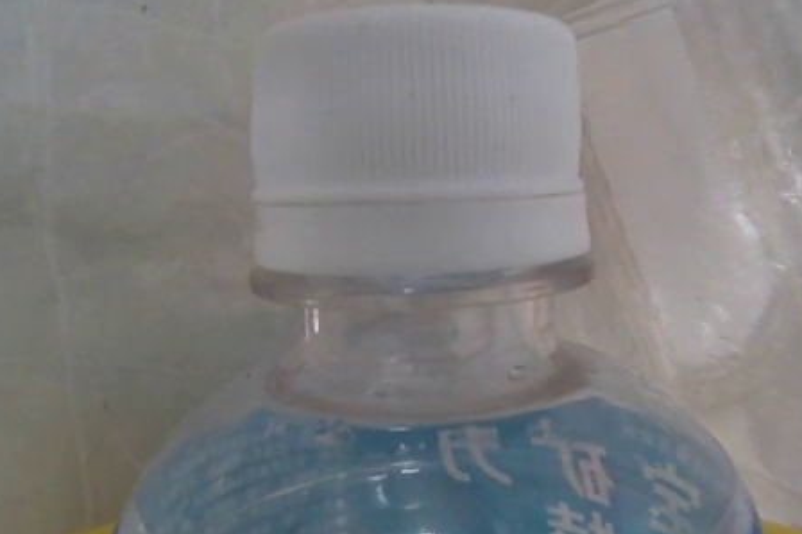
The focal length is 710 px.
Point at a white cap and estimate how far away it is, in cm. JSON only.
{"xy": [412, 137], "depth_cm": 6.8}
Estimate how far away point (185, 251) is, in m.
0.098
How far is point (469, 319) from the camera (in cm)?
7.3
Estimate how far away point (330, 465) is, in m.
0.066
